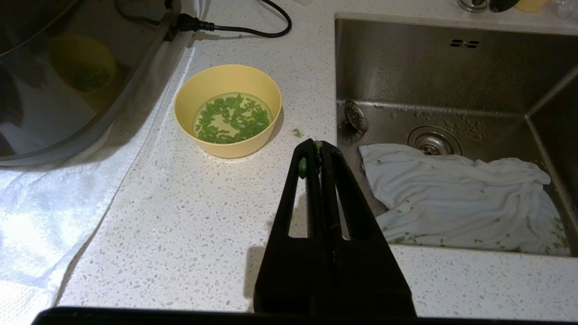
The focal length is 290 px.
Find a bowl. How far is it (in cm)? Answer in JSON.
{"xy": [228, 151], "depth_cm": 31.9}
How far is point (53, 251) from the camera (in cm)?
30.0
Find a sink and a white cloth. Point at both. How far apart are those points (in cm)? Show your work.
Sink: at (452, 76), depth ≈ 52.1 cm
White cloth: at (455, 194), depth ≈ 47.0 cm
Offset in the image plane ≈ 20.8 cm
Depth offset = 52.1 - 47.0 = 5.1 cm
Straight-line distance = √(offset in the image plane² + depth offset²) = √(20.8² + 5.1²) = 21.4 cm
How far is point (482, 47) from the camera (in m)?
0.47
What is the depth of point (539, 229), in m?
0.45
